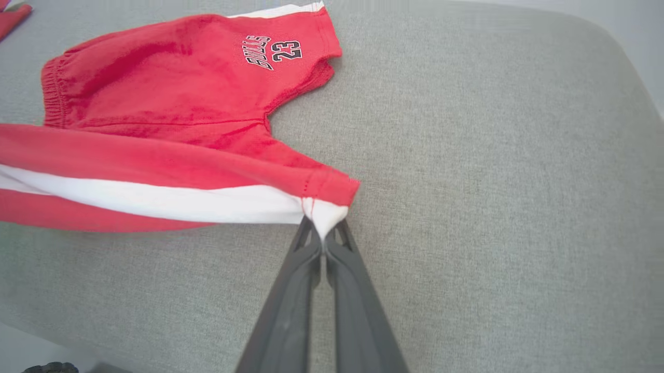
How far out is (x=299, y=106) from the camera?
24.8 cm

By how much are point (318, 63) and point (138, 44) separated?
187 mm

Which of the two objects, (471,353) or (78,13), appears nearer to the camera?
(471,353)

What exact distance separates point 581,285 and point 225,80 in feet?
1.19

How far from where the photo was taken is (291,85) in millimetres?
246

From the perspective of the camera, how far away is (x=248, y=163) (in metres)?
0.15

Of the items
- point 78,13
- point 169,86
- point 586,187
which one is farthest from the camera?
point 78,13

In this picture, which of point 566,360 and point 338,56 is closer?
point 566,360

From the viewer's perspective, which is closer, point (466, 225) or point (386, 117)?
point (466, 225)

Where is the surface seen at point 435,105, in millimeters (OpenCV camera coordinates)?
(100, -98, 245)

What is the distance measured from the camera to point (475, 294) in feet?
0.61

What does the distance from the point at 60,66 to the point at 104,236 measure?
185 mm

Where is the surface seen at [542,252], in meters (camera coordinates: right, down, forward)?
(0.165, 0.037, 0.195)

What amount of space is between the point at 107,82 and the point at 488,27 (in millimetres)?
441

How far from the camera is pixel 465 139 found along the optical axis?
0.23m

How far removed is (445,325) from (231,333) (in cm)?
16.2

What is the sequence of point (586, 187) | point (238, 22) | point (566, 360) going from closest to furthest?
point (566, 360)
point (586, 187)
point (238, 22)

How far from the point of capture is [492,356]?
175 mm

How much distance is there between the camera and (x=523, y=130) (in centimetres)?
23.4

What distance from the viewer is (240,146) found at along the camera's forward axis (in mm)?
218

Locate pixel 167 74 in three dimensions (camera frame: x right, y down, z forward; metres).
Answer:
(-0.173, -0.136, 0.256)

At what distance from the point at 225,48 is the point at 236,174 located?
19.6 centimetres

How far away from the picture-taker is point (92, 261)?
0.696ft
